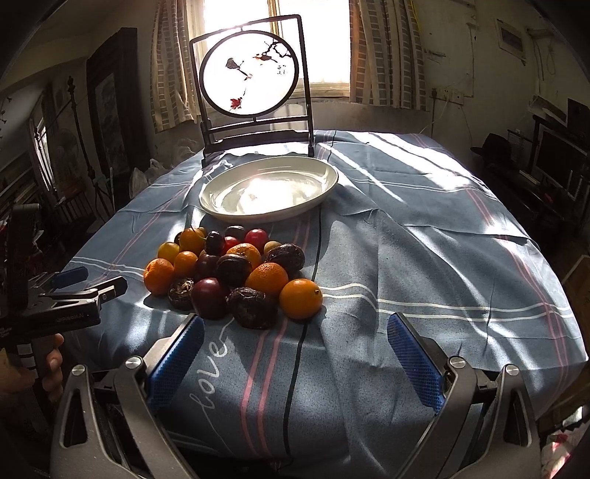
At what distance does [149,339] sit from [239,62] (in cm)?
72.1

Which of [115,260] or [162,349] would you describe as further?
[115,260]

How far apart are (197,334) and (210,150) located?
0.733m

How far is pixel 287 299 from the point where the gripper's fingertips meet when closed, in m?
0.071

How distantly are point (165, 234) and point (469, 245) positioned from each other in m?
0.491

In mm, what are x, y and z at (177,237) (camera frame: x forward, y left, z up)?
(309, 179, 20)

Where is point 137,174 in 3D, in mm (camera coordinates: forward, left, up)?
(1133, 1017, 491)

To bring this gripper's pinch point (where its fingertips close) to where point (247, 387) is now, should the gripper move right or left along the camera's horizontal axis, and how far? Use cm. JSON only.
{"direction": "left", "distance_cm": 4.0}

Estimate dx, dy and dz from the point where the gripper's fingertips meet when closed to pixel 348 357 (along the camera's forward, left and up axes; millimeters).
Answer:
(23, -37, -42)

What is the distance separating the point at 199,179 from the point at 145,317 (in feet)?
1.270

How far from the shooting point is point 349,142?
696mm

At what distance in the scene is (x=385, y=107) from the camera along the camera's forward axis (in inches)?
40.15

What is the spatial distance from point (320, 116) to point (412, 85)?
0.570 metres

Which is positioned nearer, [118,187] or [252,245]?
[252,245]

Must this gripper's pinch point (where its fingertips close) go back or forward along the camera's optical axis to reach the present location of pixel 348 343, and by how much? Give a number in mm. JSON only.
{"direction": "forward", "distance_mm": 35}

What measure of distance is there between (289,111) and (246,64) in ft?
2.499

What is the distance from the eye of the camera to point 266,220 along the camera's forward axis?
320 mm

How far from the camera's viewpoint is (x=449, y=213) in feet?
1.054

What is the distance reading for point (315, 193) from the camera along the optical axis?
1.291ft

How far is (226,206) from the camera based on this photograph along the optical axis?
0.398 m

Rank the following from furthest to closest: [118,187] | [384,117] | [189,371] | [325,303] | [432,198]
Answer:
[118,187], [384,117], [432,198], [325,303], [189,371]

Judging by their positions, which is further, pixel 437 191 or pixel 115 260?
pixel 437 191

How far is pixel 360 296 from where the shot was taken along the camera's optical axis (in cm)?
20.2

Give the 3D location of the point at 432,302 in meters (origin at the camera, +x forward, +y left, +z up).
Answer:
(0.202, -0.142, -0.053)

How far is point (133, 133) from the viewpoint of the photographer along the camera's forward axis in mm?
1237

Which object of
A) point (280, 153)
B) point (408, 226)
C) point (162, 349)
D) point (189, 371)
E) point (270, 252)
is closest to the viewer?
point (162, 349)

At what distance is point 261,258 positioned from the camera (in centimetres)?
26.9
